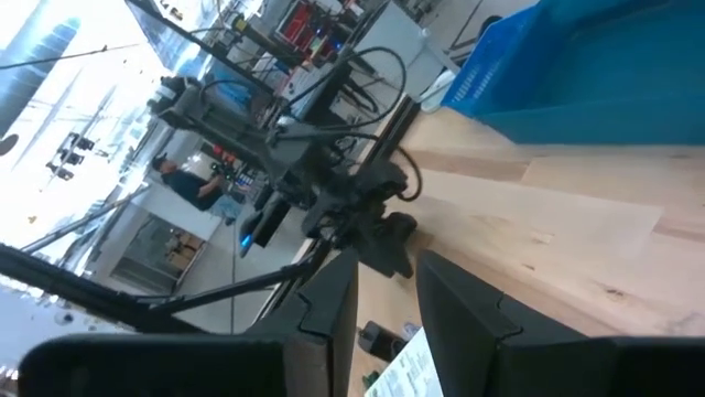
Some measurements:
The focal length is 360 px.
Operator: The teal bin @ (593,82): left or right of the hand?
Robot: right
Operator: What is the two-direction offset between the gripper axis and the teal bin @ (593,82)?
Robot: right: 25.2 cm / up: 4.0 cm
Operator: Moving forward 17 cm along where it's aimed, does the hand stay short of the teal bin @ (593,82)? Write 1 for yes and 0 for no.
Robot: 1
